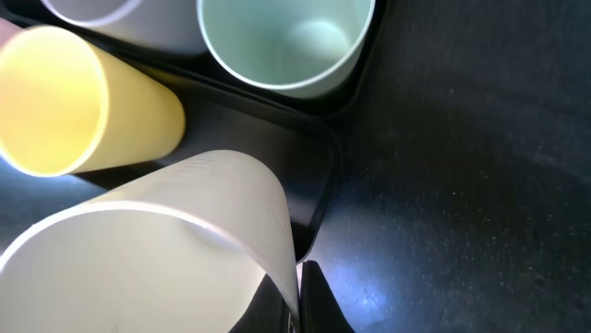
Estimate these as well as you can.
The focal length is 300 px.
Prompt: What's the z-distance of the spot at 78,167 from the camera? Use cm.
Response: 14.8 cm.

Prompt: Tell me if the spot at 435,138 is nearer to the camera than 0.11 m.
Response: No.

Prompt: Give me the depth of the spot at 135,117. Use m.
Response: 0.163 m.

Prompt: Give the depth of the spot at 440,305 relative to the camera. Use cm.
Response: 19.8 cm.

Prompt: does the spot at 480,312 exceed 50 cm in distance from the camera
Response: No.

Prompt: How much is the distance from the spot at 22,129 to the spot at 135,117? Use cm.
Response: 5.8 cm.

